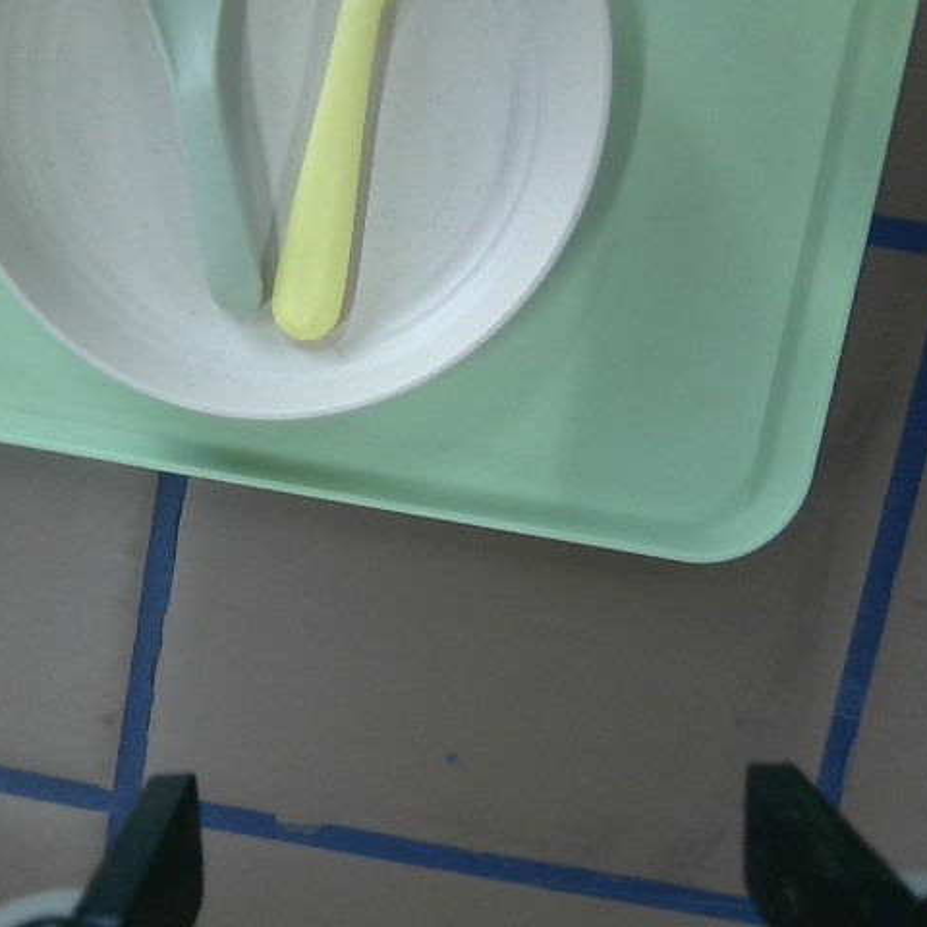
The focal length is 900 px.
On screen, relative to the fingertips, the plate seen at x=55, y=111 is higher.
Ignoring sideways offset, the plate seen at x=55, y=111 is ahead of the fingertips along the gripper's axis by 13.6 centimeters.
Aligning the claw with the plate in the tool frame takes 12.2 centimeters left and 15.6 centimeters up.
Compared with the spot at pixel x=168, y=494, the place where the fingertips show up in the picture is lower.
